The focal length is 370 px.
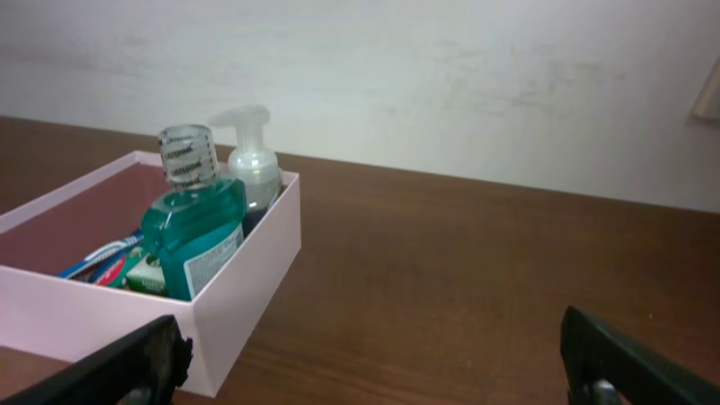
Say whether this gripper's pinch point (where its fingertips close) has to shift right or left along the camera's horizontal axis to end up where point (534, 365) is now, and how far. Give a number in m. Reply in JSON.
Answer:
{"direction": "right", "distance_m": 0.145}

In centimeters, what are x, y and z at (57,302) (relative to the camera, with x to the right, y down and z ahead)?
(-19.4, 6.5, 23.5)

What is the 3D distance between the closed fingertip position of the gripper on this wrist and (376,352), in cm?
22.2

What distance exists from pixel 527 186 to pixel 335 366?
0.46m

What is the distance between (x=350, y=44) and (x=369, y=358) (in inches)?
17.91

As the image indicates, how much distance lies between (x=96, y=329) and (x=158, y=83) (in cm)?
55.0

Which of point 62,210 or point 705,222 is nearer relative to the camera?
point 62,210

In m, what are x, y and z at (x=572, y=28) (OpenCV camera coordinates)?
(0.291, -0.233, 0.488)

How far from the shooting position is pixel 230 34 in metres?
0.59

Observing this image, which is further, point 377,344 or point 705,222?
point 705,222

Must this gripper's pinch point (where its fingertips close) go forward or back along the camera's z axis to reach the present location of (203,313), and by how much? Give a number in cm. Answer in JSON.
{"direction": "forward", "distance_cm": 12.8}

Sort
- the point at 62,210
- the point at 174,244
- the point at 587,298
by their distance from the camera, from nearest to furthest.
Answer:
1. the point at 174,244
2. the point at 62,210
3. the point at 587,298

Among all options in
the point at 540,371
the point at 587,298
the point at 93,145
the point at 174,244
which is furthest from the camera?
the point at 93,145

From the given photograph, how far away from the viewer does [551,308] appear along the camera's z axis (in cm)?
35.3

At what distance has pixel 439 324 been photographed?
328mm

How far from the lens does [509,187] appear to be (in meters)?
0.59

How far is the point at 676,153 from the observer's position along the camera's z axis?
0.53m

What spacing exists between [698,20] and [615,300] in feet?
1.24

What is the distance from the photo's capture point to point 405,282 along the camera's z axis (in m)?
0.38

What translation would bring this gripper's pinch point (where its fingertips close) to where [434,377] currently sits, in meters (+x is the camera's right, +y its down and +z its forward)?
(0.061, 0.101, 0.186)

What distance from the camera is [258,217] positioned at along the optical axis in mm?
311

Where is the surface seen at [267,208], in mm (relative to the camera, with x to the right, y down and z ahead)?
(-78, 6, 318)

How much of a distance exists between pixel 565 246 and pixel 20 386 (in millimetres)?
536

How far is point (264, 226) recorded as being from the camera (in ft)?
0.99

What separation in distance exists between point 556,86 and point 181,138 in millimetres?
516

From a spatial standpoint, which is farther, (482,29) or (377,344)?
(482,29)

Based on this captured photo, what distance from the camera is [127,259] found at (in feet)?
1.16
